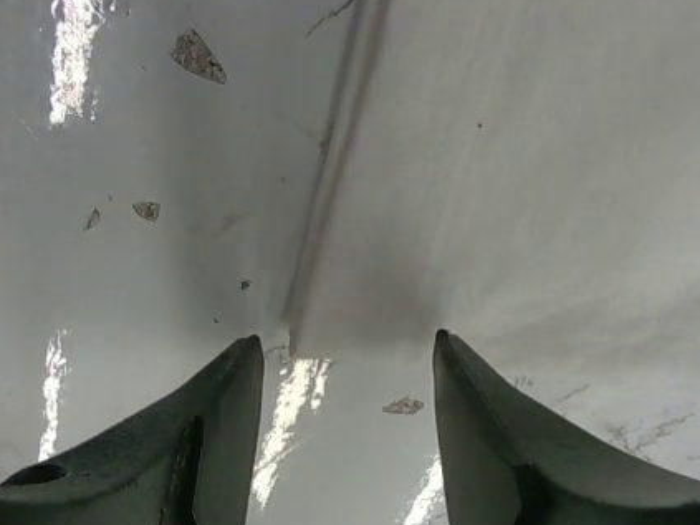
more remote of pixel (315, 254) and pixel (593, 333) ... pixel (593, 333)
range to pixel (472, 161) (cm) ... 13.8
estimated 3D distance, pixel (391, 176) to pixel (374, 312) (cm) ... 3.6
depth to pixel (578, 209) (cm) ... 14.8
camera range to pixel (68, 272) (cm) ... 13.9
